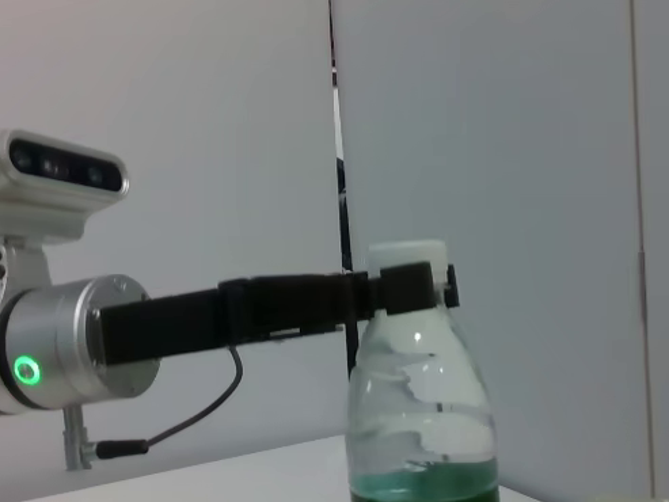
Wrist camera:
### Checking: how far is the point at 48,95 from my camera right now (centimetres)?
76.3 cm

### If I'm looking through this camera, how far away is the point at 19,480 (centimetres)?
75.7 cm

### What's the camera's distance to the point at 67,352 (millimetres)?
334 mm

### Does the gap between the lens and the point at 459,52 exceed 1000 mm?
no

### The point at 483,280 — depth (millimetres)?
705 mm

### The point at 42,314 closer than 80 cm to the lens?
yes

